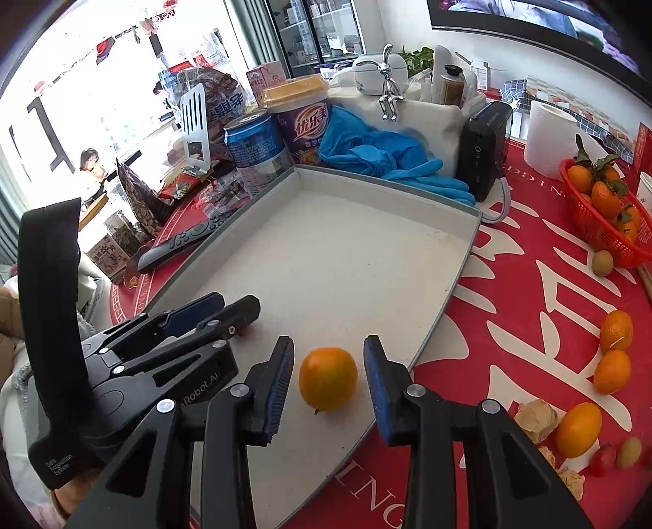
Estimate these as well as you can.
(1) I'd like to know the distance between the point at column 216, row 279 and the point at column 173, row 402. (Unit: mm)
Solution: 186 mm
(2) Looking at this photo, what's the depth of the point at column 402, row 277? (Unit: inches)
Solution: 7 in
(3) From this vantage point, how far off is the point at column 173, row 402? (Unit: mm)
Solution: 65 mm
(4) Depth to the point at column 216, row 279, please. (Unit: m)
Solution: 0.24 m
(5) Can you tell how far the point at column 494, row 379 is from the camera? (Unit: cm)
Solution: 13 cm
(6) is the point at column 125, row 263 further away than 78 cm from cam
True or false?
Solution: false
